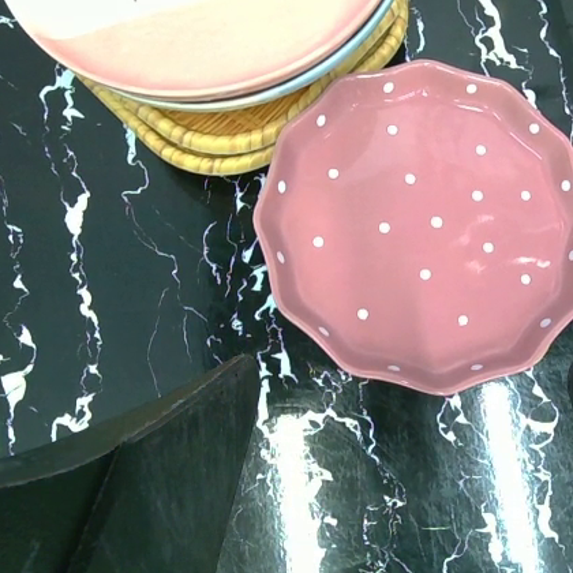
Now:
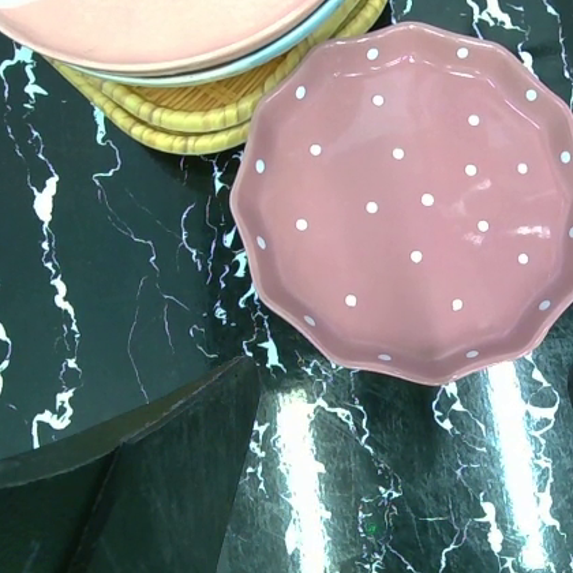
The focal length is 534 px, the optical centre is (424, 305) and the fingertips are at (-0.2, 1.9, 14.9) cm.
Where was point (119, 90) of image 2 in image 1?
[153, 114]
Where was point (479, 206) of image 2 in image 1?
[484, 229]
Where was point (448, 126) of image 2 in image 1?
[456, 155]
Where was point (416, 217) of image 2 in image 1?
[426, 238]
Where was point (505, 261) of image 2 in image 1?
[508, 281]
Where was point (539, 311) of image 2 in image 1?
[540, 328]
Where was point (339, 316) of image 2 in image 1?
[351, 329]
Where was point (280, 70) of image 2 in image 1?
[303, 99]
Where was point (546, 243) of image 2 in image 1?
[547, 265]
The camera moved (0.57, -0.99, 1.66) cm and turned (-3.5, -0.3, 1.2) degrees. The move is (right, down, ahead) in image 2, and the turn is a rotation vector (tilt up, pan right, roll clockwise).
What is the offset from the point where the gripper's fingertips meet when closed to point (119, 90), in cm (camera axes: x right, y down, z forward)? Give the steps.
In image 1: (153, 114)
Lens distortion: small
Corrected for the turn = (153, 114) rotated by (3.5, 0.3, -1.2) degrees = (146, 83)
Shift in x = 146 - 119 = 27 px
Pixels from centre = 146 - 424 = -278 px
Depth = (focal length * move right - pixels from centre * move ahead) / shift = (534 * 0.57 - (-278) * 1.66) / 27 = (304.38 - (-461.48)) / 27 = 765.86 / 27 = 28.4 cm
Right of the camera ~ -16.5 cm
Down from the camera ~ -11.5 cm
Offset = (right, down, depth) - fingertips = (-16.5, -11.5, 28.4) - (-0.2, 1.9, 14.9) = (-16.3, -13.4, 13.5) cm
Between the fingers? no
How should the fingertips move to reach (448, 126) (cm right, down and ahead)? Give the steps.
In image 1: (456, 155)
Lens distortion: small
Corrected for the turn = (456, 155) rotated by (3.5, 0.3, -1.2) degrees = (456, 118)
Shift in x = 456 - 448 = 8 px, too small to triangulate
Estimated depth ~ 30.3 cm
Right of the camera = (x - centre x) * depth / focal length = (448 - 424) * 30.3 / 534 = 1.4 cm
Down from the camera = (y - centre y) * depth / focal length = (126 - 305) * 30.3 / 534 = -10.2 cm
Offset = (right, down, depth) - fingertips = (1.4, -10.2, 30.3) - (-0.2, 1.9, 14.9) = (1.6, -12.1, 15.4) cm
Between the fingers? no
